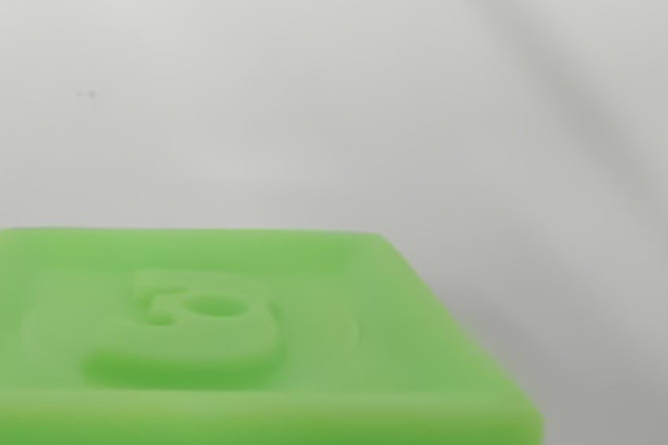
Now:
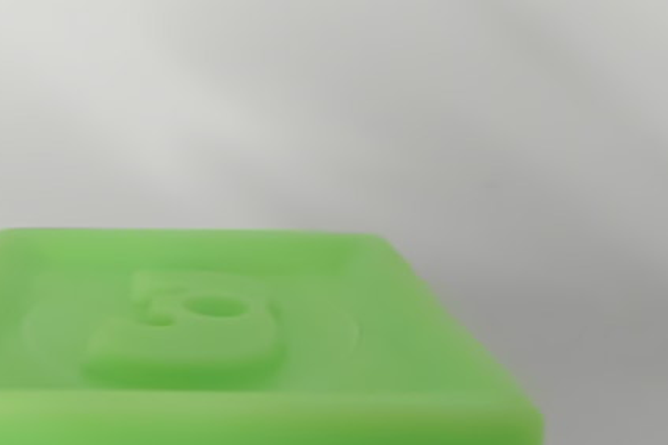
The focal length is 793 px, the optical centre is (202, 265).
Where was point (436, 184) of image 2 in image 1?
[15, 74]
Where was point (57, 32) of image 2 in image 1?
out of view
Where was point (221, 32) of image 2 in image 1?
out of view
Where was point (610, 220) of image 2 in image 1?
[252, 173]
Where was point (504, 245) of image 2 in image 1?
[105, 181]
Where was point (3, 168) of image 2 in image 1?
out of view
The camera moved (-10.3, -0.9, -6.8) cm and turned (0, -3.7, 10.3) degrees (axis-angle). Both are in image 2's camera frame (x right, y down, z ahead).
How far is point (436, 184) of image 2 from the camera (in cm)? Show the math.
Same point in image 1: (15, 74)
Lens distortion: small
Without the rotation = (15, 74) rotated by (0, 3.7, -10.3) degrees = (38, 108)
Parallax in x = 38 − 436 = -398 px
Pixels from centre = 38 − 202 = -164 px
Depth = (focal length × move right − pixels from centre × move ahead) / parallax = (793 × (-10.3) − (-164) × (-6.8)) / (-398) = (-8167.9 − 1115.2) / (-398) = -9283.1 / (-398) = 23.3 cm
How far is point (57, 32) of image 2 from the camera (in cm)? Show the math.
Same point in image 1: out of view, so can't triangulate
Depth ≈ 22.1 cm
